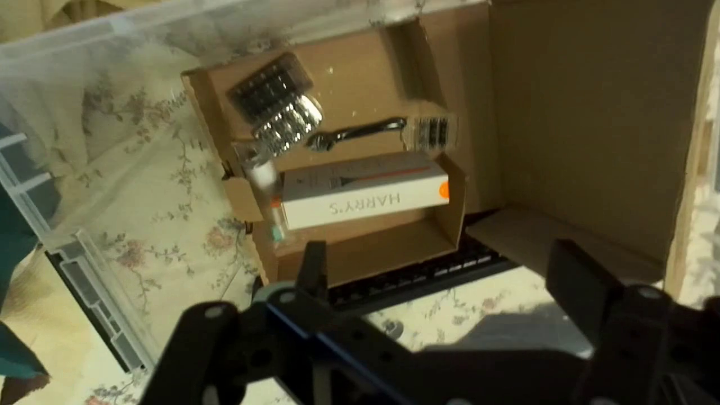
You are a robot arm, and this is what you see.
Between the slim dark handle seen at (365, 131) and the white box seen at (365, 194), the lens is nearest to the white box.
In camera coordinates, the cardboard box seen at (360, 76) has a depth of 519 mm.
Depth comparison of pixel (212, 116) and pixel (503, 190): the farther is pixel (503, 190).
